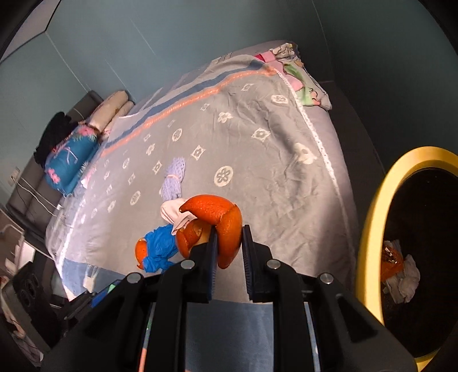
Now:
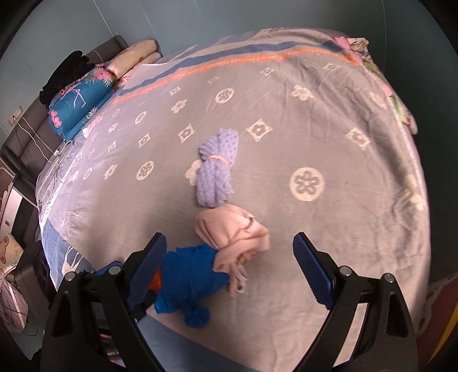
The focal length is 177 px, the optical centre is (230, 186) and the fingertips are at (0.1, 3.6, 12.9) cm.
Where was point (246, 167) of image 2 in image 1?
[191, 178]
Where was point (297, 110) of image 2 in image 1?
[220, 131]
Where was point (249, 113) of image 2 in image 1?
[192, 142]
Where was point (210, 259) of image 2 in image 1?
[170, 229]
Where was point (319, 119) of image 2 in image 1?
[234, 132]
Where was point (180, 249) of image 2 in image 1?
[155, 230]
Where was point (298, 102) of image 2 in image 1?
[221, 125]
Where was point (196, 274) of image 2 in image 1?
[163, 239]
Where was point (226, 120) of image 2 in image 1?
[179, 151]
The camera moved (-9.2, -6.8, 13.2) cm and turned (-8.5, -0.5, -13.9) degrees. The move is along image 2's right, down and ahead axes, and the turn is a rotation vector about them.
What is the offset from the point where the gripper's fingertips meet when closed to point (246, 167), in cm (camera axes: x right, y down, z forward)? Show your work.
In image 1: (191, 178)
Lens distortion: small
Without the rotation = (191, 178) rotated by (8.5, 0.5, 13.9) degrees = (198, 142)
Parallax in x = 198 − 246 = -48 px
Pixels from centre = 198 − 230 = -32 px
Depth = (focal length × move right − pixels from centre × move ahead) ÷ parallax = (177 × (-9.2) − (-32) × 13.2) ÷ (-48) = (-1628.4 − (-422.4)) ÷ (-48) = -1206 ÷ (-48) = 25.1 cm
Right of the camera ≈ 2.4 cm
Down from the camera ≈ -2.6 cm
Offset = (right, down, depth) − fingertips = (2.4, -2.6, 25.1) − (0.1, 3.6, 12.9) = (2.3, -6.2, 12.2) cm
Would the fingertips close on that exact spot? no
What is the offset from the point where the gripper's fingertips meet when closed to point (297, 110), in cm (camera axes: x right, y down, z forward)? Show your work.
In image 1: (220, 131)
Lens distortion: too large to triangulate
Depth ≈ 26.4 cm
Right of the camera ≈ 11.4 cm
Down from the camera ≈ -12.9 cm
Offset = (right, down, depth) − fingertips = (11.4, -12.9, 26.4) − (0.1, 3.6, 12.9) = (11.3, -16.5, 13.5) cm
Would the fingertips close on that exact spot? no
